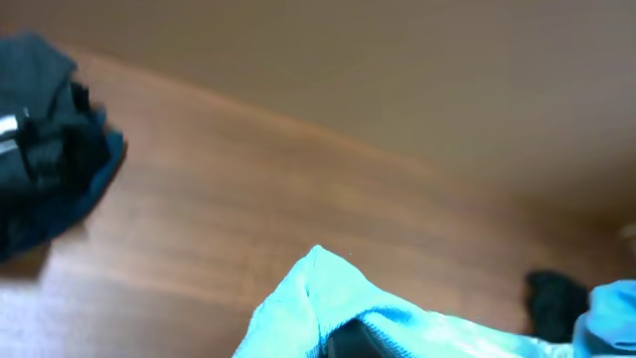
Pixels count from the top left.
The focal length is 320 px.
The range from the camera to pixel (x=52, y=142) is 37.9 centimeters.
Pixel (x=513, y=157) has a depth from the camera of 69.3 centimeters.
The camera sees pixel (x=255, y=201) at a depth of 52.1 centimeters.
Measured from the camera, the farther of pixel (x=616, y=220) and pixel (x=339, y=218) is pixel (x=616, y=220).
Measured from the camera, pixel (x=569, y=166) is 69.8 centimeters away.
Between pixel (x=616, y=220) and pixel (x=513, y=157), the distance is 41.1 centimeters.
